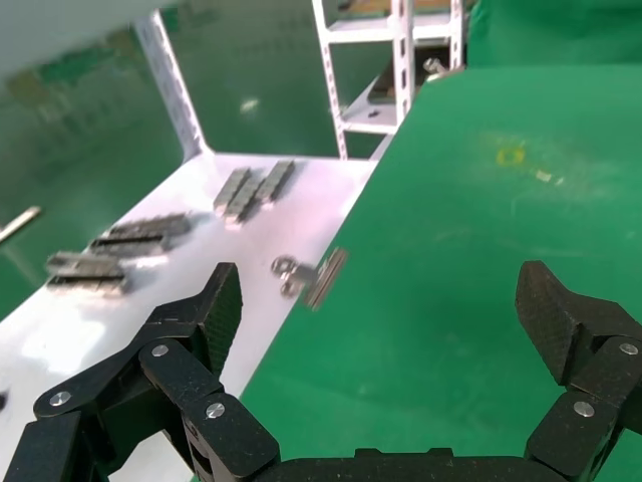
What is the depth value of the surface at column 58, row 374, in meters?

Somewhere near 0.555 m.

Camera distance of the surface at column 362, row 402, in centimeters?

Roughly 32.2 cm.

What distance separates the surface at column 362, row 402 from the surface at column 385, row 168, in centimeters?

~31.8 cm

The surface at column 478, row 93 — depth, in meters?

0.685 m, roughly.

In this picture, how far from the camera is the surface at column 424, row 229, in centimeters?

Around 45.5 cm.

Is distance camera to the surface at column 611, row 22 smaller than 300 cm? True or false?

true

